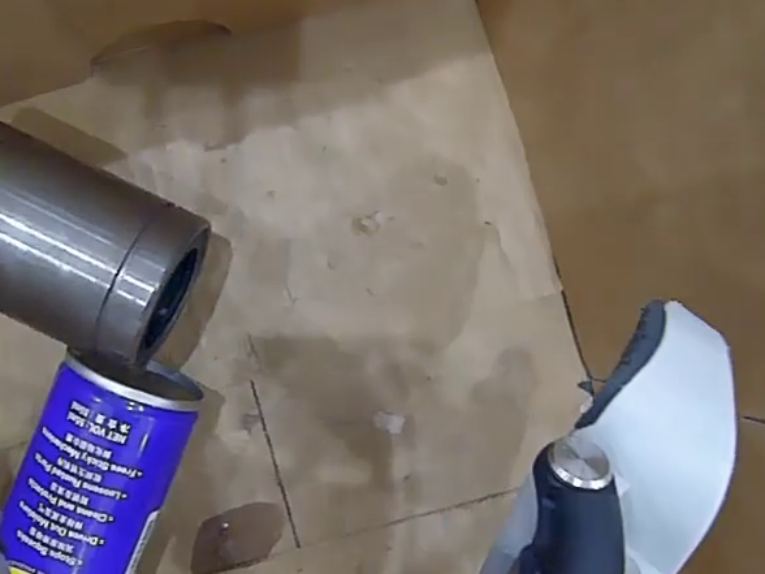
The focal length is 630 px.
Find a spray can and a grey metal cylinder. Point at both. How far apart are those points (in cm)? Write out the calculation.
Spray can: at (116, 424), depth: about 16.9 cm
Grey metal cylinder: at (76, 253), depth: about 16.4 cm
Difference across the image: about 4.6 cm
Depth difference = 16.9 - 16.4 = 0.5 cm
Total distance = sqrt(difference across the image^2 + depth difference^2) = sqrt(4.6^2 + 0.5^2) = 4.6 cm
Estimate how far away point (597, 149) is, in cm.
16.1
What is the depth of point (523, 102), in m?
0.196
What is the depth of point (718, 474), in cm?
7.7
